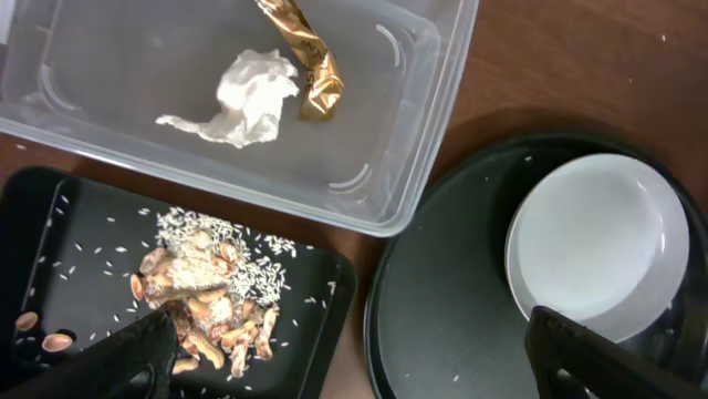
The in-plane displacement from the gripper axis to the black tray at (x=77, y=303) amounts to 0.239 m to the left and 0.143 m down.
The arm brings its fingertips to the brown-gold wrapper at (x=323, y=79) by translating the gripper 0.025 m to the left, 0.033 m up and 0.227 m forward.
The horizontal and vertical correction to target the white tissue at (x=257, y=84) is 0.071 m to the left and 0.033 m up.
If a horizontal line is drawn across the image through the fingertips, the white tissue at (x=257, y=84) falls above it.
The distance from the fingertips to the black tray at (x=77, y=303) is 0.324 m.
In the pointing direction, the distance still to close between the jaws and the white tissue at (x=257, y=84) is 0.200 m.
